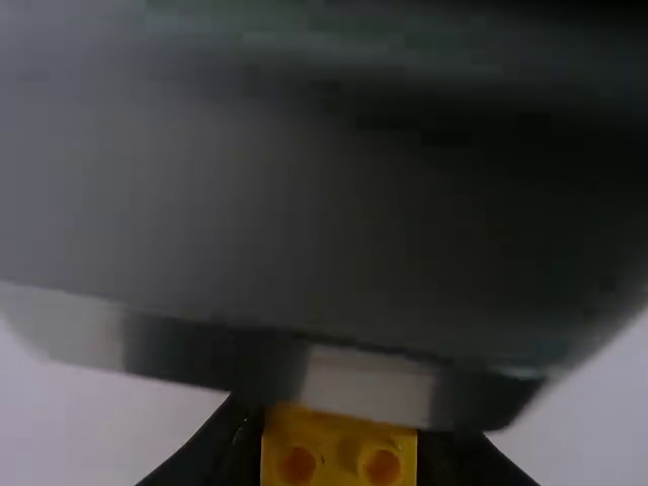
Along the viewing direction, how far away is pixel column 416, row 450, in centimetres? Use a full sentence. Pixel column 416, row 450 sits 8.1 cm from the camera.
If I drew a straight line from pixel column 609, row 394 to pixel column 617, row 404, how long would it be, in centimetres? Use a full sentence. The distance separating pixel column 609, row 394 and pixel column 617, row 404 is roughly 0.4 cm.
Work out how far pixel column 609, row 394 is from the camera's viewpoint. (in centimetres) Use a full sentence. Pixel column 609, row 394 has a depth from the camera of 13.2 cm.
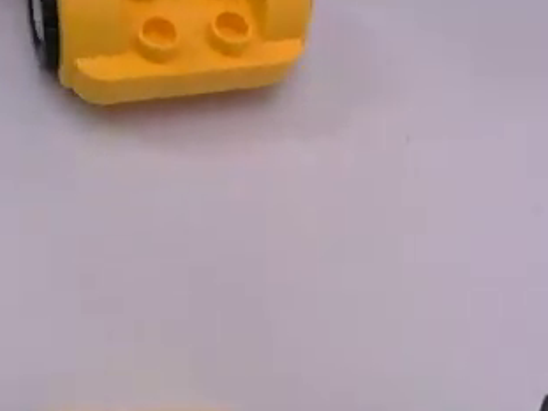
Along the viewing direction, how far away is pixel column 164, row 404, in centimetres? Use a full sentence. Pixel column 164, row 404 sits 13.4 cm from the camera.
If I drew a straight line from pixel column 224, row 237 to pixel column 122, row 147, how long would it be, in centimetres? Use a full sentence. The distance separating pixel column 224, row 237 and pixel column 122, row 147 is roughly 3.1 cm.
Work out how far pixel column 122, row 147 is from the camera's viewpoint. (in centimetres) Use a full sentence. Pixel column 122, row 147 has a depth from the camera of 15.3 cm.
